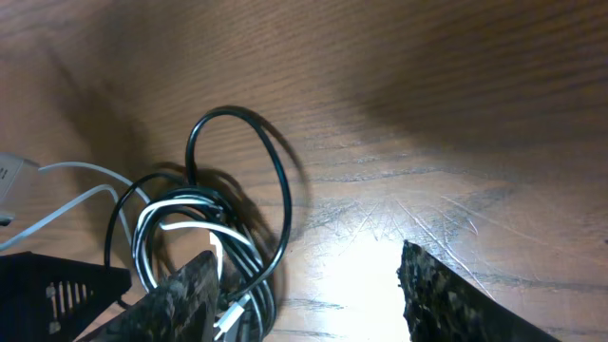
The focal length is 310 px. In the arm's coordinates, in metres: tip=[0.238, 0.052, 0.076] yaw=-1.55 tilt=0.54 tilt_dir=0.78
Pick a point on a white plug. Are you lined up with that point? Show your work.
White plug: at (17, 169)
Going straight down, the gripper lands at: (359, 224)
Error right in the image ~ -0.192 m
Error up in the image ~ 0.029 m
Image right, in the arm's axes = (cos(yaw), sin(yaw)) = (cos(-1.55), sin(-1.55)) = (0.021, -1.000)
Image up, in the arm's axes = (-sin(yaw), cos(yaw)) = (1.000, 0.021)
Move = error right * image right + error up * image up = -0.192 * (0.021, -1.000) + 0.029 * (1.000, 0.021) = (0.025, 0.193) m
New position = tip + move = (0.238, 0.052) + (0.025, 0.193) = (0.263, 0.245) m
Length of the move = sqrt(0.025**2 + 0.193**2) = 0.195 m
Lined up (within 0.02 m)? 0.195 >= 0.02, so no
